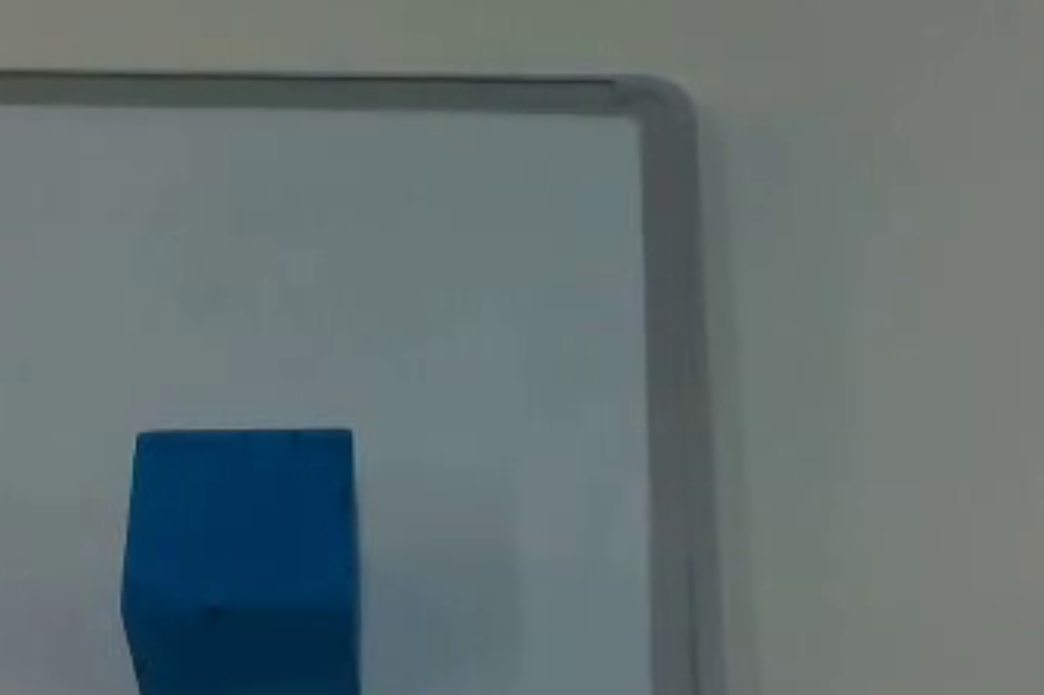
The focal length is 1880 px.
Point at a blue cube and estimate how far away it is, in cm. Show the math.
Position in the image: (245, 572)
Opposite edges: (125, 576), (359, 576)
Size in pixels = 359 - 125 = 234 px
Actual size: about 4.9 cm
Distance = focal length * actual size / size in pixels = 1880 * 4.9 / 234 = 39.4 cm
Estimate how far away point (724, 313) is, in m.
0.504
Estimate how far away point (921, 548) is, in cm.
45.4
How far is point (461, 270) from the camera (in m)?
0.519
